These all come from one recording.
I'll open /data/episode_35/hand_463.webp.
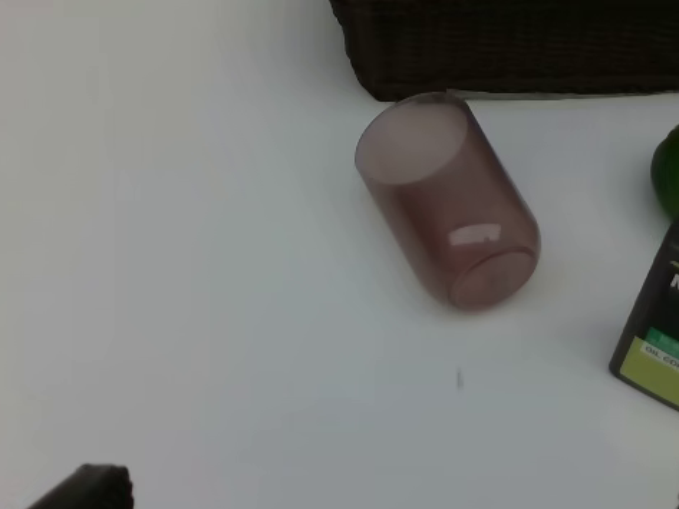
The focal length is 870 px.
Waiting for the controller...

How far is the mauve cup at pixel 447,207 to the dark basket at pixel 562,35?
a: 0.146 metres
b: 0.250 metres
a: 0.146 metres
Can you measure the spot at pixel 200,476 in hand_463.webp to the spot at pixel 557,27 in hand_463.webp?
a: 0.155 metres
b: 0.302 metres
b: 0.302 metres
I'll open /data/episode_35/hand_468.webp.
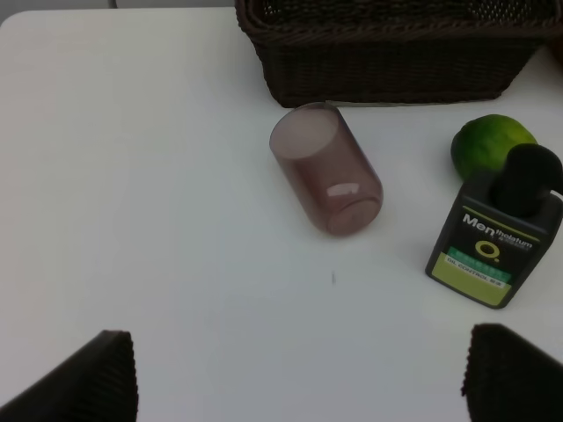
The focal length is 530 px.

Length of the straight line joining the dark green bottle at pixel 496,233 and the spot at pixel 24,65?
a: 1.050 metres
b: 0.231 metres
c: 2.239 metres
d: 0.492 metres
d: 0.492 metres
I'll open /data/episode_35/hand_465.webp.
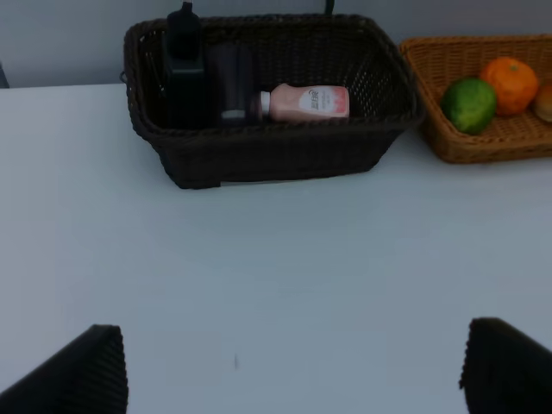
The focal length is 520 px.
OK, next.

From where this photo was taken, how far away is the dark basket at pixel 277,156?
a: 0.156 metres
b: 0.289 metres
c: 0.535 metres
c: 0.535 metres
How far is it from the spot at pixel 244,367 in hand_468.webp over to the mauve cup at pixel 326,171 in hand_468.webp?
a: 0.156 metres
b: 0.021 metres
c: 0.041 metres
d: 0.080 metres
a: 0.156 metres
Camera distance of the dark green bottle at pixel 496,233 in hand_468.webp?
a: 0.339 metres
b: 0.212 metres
a: 0.339 metres
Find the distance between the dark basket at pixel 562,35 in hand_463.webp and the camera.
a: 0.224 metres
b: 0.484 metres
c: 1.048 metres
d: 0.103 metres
b: 0.484 metres
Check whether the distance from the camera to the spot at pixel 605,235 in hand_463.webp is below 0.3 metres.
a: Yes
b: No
b: No
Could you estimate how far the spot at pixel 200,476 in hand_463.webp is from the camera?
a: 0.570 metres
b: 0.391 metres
b: 0.391 metres
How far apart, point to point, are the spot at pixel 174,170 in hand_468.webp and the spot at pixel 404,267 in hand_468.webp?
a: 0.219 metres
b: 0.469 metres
a: 0.219 metres
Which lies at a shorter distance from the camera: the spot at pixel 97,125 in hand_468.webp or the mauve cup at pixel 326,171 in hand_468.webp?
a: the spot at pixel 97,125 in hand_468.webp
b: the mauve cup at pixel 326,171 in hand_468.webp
b: the mauve cup at pixel 326,171 in hand_468.webp
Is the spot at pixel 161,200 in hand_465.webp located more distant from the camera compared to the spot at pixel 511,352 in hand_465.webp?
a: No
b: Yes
b: Yes
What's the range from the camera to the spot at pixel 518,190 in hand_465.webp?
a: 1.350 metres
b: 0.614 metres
b: 0.614 metres
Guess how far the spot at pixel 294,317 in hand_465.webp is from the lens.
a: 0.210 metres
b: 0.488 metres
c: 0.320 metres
b: 0.488 metres
